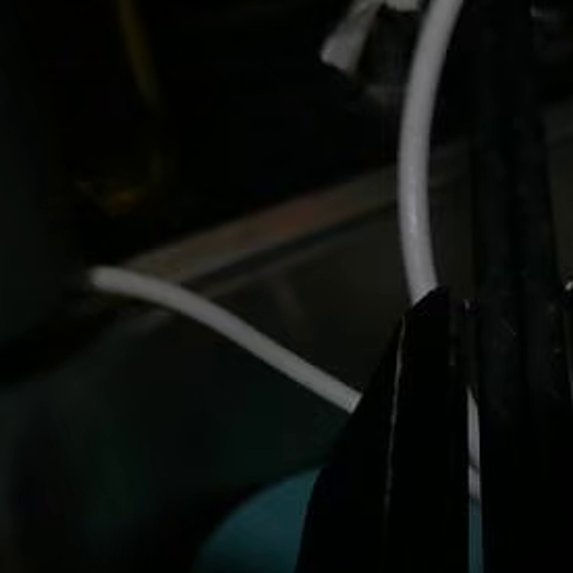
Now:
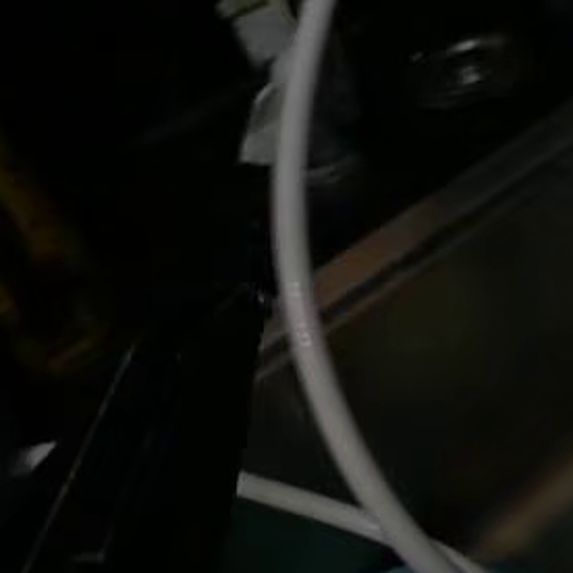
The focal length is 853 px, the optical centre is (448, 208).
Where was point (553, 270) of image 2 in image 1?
[556, 230]
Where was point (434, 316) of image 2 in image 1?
[454, 244]
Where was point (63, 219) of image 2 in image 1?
[158, 69]
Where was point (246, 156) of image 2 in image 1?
[326, 57]
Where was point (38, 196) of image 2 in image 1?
[148, 42]
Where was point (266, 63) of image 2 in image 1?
out of view
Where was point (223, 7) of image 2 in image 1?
out of view
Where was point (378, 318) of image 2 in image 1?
hidden
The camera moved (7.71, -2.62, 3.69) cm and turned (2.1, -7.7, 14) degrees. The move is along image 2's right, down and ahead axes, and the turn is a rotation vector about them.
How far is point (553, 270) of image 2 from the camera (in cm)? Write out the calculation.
Same point in image 1: (556, 230)
Lens distortion: small
Corrected for the turn = (556, 230) rotated by (-2.1, 7.7, -14) degrees = (680, 220)
Disparity in x = 680 - 553 = 127 px
Pixels from centre = 680 - 448 = 232 px
Depth = (focal length × move right - pixels from centre × move ahead) / disparity = (853 × 7.71 - 232 × 3.69) / 127 = (6576.63 - 856.08) / 127 = 5720.55 / 127 = 45.0 cm
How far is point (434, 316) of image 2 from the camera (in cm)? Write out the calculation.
Same point in image 1: (454, 244)
Lens distortion: small
Corrected for the turn = (454, 244) rotated by (-2.1, 7.7, -14) degrees = (581, 259)
Disparity in x = 581 - 434 = 147 px
Pixels from centre = 581 - 448 = 133 px
Depth = (focal length × move right - pixels from centre × move ahead) / disparity = (853 × 7.71 - 133 × 3.69) / 147 = (6576.63 - 490.77) / 147 = 6085.86 / 147 = 41.4 cm
